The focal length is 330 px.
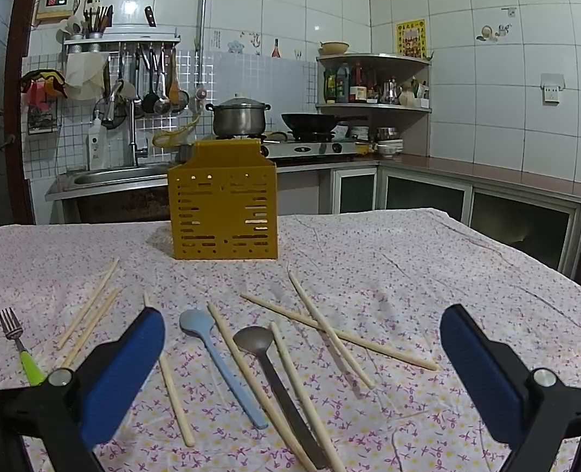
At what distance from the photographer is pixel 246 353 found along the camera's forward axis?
27.3cm

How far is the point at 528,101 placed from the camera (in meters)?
1.374

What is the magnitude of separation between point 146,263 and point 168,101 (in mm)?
1251

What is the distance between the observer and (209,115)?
168.2 cm

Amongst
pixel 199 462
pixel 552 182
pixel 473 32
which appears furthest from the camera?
pixel 473 32

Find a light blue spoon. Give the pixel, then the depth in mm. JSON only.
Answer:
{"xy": [221, 366], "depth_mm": 254}

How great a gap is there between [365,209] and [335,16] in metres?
1.410

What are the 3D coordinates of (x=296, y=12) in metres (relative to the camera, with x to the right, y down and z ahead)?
(0.027, -1.416, 1.784)

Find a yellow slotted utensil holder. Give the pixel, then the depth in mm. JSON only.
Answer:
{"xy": [224, 209], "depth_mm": 450}

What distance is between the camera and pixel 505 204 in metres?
1.189

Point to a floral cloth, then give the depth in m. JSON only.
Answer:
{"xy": [463, 266], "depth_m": 0.421}

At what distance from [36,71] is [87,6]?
1.422 ft

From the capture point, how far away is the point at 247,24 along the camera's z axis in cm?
163.9

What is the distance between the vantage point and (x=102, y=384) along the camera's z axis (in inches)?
2.63

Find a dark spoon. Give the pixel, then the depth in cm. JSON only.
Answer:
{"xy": [278, 390], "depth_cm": 22.9}

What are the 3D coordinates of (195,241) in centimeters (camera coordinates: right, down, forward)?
(-13.5, 0.9, 46.1)

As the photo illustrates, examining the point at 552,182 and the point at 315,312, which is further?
the point at 552,182

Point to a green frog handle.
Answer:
(21, 350)

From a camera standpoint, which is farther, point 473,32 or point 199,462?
point 473,32

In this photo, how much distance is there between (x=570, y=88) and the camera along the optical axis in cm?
114.1

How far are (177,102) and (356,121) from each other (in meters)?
1.228

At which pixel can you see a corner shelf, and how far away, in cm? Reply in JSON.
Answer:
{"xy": [373, 82], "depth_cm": 197.7}

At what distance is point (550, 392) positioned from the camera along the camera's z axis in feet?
0.175
